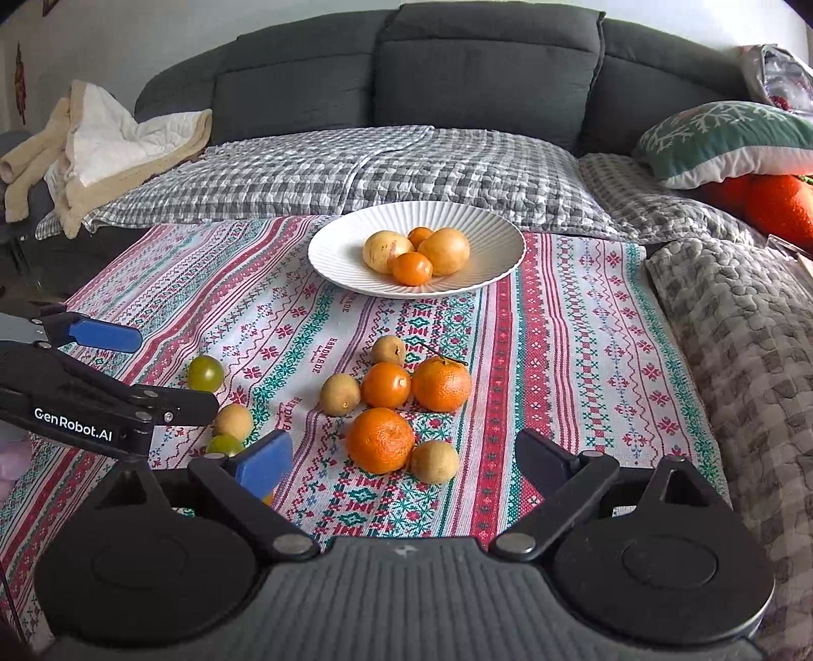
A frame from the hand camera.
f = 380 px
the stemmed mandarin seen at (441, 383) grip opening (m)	0.04
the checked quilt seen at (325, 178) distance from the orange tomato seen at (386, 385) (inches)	15
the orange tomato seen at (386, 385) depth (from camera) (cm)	23
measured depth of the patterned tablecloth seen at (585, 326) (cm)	29
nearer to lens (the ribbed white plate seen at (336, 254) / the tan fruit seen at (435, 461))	tan fruit
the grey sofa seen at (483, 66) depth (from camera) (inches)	28
